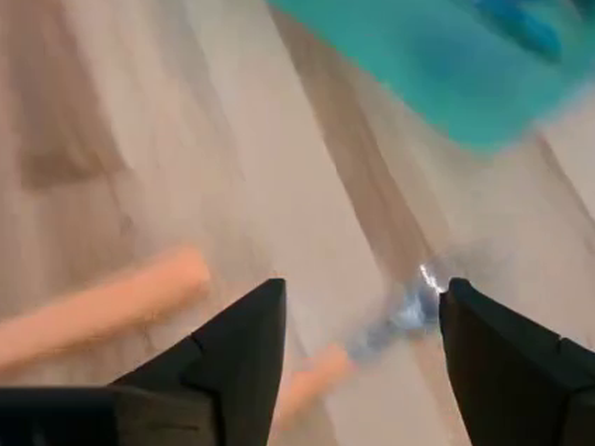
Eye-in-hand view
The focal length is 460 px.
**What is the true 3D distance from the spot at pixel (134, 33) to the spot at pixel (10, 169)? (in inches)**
Approx. 3.7 inches.

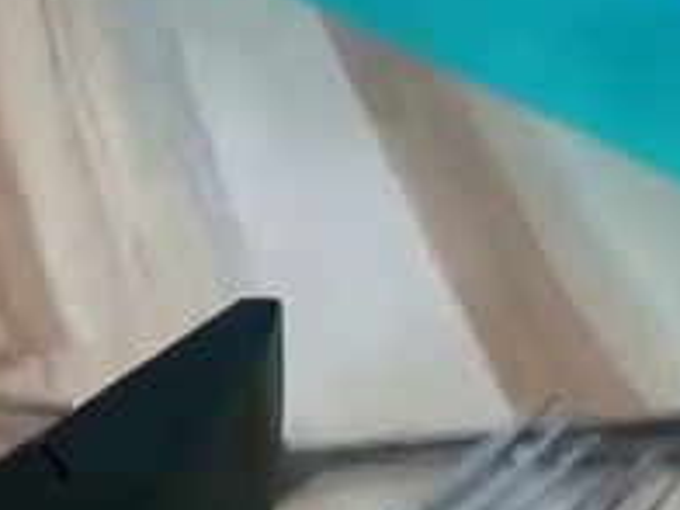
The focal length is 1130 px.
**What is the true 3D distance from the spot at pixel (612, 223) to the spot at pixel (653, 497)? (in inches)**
Approx. 3.0 inches.

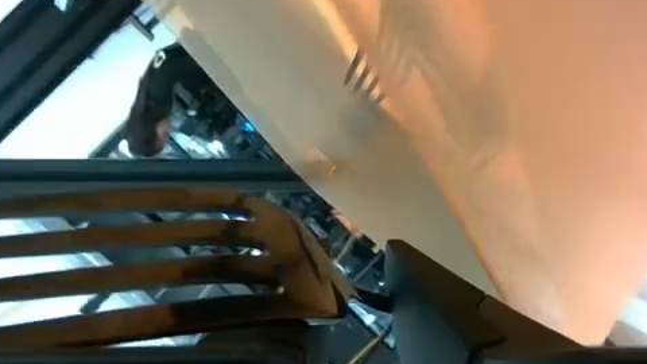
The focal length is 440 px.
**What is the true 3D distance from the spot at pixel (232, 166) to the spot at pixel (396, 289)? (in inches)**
Approx. 8.4 inches.

